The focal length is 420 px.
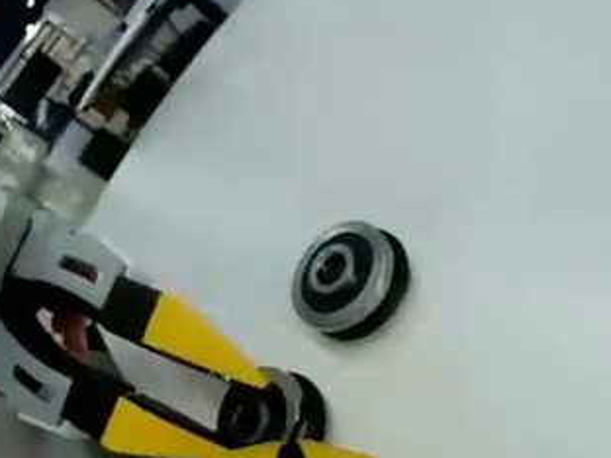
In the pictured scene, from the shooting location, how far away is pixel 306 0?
402mm

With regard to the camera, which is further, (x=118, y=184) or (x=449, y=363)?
(x=118, y=184)

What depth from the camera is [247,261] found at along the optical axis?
22.0cm

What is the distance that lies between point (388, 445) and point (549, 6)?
0.710 ft

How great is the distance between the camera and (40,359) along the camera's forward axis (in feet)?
0.433

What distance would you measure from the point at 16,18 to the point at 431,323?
5.131 metres

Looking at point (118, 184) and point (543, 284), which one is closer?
point (543, 284)

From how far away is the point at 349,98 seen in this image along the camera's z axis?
23.9 centimetres

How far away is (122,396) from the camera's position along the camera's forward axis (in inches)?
5.10

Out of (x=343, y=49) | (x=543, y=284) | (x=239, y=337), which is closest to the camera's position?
(x=543, y=284)

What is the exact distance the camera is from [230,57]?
18.30 inches

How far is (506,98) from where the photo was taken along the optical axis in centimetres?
16.0

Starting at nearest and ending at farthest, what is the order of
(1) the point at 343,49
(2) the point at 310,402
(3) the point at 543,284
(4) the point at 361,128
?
(3) the point at 543,284, (2) the point at 310,402, (4) the point at 361,128, (1) the point at 343,49

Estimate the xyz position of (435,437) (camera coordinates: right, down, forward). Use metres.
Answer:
(0.040, 0.063, 0.111)

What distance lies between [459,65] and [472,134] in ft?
0.169

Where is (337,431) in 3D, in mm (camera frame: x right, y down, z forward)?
(12, 71, 133)

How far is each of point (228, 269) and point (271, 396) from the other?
10.8 centimetres

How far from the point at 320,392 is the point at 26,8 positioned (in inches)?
202.43

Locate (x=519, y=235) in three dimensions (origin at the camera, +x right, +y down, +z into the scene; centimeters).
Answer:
(7.2, 0.2, 12.7)

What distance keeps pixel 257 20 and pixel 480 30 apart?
36.8 cm

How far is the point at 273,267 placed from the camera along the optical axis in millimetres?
204

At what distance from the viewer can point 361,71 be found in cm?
24.8
